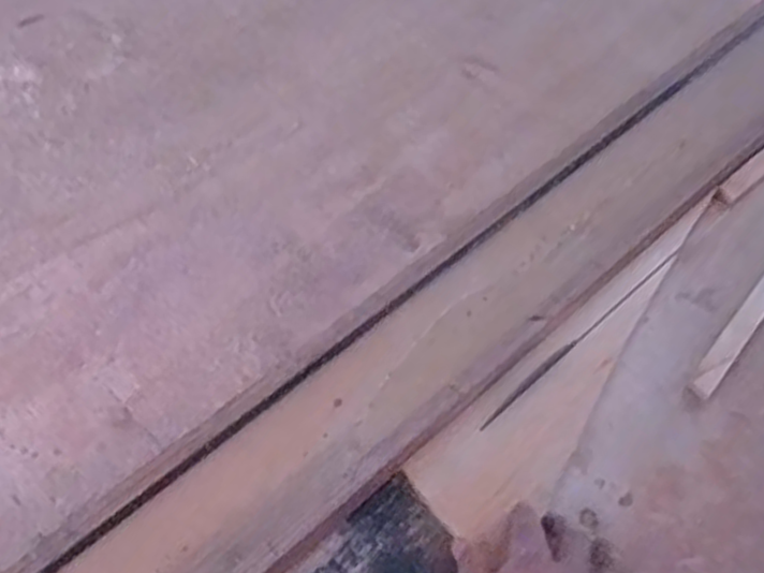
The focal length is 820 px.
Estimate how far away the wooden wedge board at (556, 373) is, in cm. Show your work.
Edges: (404, 473), (710, 200)
Physical size ≈ 34.5 cm
Size in the image = √((710 - 404)² + (473 - 200)²) = 410 px
Distance = focal length × physical size / size in the image = 820 × 34.5 / 410 = 69.0 cm
